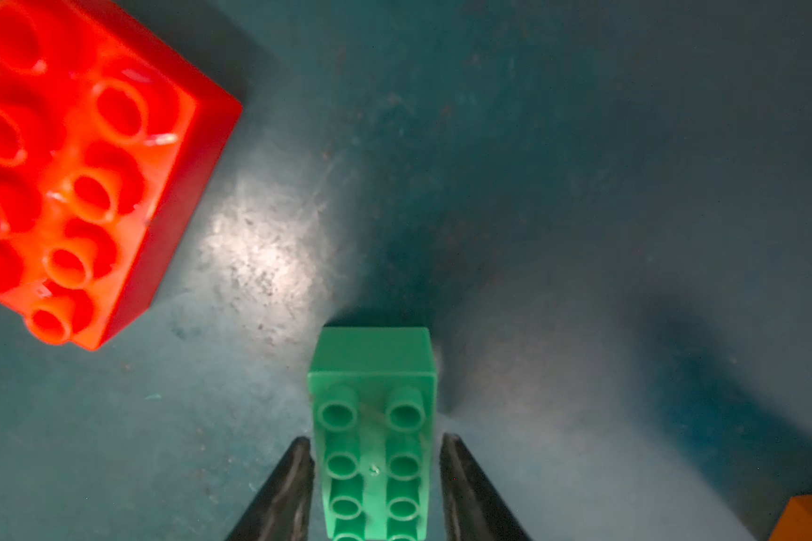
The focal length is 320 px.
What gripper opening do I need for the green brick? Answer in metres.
The green brick: about 0.031 meters.
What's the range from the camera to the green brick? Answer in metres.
The green brick sits about 0.078 meters away.
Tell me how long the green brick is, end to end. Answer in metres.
Probably 0.061 meters.
